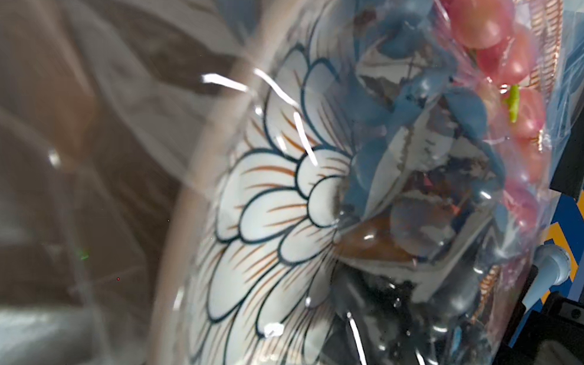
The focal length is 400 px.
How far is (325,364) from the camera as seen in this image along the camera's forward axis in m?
0.142

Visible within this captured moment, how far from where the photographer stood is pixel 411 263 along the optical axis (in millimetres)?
108

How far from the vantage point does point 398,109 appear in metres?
0.097

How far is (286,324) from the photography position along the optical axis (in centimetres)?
13.3

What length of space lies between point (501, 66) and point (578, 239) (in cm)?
63.3

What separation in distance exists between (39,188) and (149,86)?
0.026 meters

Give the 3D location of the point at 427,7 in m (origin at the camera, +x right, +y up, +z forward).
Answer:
(0.033, 0.040, 0.090)

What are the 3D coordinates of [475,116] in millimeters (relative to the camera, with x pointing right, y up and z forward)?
(49, 17, 99)

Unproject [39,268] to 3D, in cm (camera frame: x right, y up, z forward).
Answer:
(-4.8, -1.5, 9.0)

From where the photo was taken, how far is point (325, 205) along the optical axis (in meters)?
0.123

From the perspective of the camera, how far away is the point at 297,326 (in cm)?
13.7

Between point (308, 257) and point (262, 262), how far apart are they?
0.064ft

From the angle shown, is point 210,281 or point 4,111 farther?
point 210,281

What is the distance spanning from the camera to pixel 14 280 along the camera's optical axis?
88 mm

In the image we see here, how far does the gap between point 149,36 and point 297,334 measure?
0.096m

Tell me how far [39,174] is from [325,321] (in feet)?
0.313

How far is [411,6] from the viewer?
90mm

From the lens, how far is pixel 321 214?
0.124m

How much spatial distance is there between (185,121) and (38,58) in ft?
0.098

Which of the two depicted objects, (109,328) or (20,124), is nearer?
(20,124)
